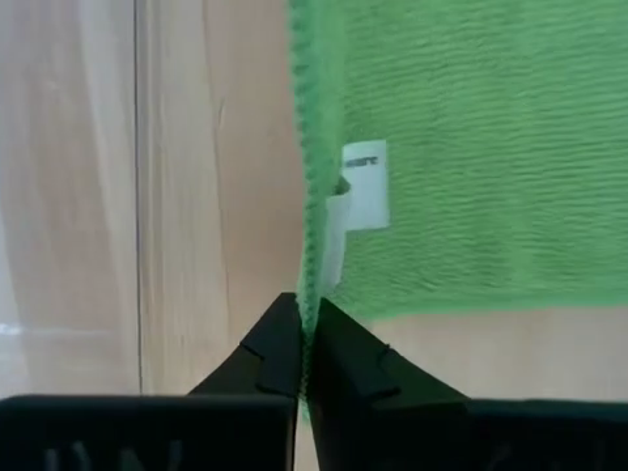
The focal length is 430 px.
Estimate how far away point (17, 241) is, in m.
0.169
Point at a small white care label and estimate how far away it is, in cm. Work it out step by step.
Location: (363, 155)
Edges: (363, 142), (367, 228)
Size in pixels = sqrt((367 - 363)**2 + (228 - 142)**2) = 86 px
True size ~ 2.5 cm
Distance from the camera = focal length * true size / size in pixels = 430 * 2.5 / 86 = 12.5 cm
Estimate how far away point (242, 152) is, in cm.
13.7
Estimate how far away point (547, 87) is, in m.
0.108
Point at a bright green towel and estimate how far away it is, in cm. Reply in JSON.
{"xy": [514, 92], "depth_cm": 10.9}
